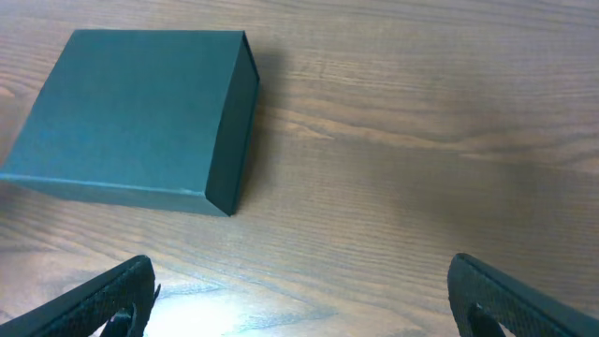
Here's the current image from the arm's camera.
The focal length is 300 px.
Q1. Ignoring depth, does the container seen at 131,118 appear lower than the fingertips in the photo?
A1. No

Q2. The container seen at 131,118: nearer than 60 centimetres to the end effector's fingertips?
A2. Yes

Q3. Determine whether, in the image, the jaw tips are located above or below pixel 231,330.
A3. Above

